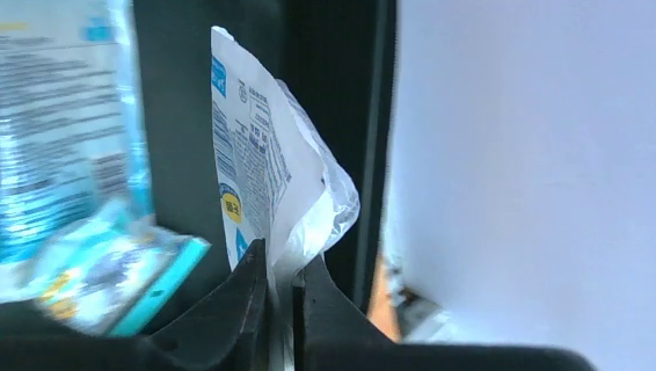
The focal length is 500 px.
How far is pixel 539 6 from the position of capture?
1.002ft

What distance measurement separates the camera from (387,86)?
0.904 ft

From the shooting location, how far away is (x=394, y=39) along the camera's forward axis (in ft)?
0.879

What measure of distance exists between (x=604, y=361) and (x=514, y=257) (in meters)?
0.106

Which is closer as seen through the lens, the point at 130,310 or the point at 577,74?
the point at 130,310

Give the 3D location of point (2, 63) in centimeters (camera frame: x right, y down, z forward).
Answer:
(-13.2, -5.0, 19.4)

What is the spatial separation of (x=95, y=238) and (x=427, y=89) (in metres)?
0.277

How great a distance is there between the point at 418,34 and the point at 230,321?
34.0 cm

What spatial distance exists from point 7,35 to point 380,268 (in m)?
0.230

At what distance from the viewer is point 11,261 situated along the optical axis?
224mm

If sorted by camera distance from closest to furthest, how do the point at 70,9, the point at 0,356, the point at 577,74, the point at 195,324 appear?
the point at 0,356 < the point at 195,324 < the point at 70,9 < the point at 577,74

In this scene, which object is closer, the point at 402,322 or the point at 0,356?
the point at 0,356

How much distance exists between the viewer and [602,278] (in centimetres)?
37.2

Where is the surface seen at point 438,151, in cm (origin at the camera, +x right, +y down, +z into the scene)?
(9.4, -2.9, 43.1)

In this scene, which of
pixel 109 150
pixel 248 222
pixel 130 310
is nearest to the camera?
pixel 248 222

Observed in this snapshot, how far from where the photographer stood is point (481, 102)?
14.71 inches

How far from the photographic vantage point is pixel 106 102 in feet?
0.782

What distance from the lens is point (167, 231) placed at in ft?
0.899

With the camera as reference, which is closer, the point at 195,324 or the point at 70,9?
the point at 195,324

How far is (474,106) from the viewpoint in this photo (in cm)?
38.0

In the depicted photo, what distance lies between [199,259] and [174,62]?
12.1 cm

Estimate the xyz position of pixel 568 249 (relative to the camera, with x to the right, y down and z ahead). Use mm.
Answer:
(180, 48, 381)

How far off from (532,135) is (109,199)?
0.279 metres
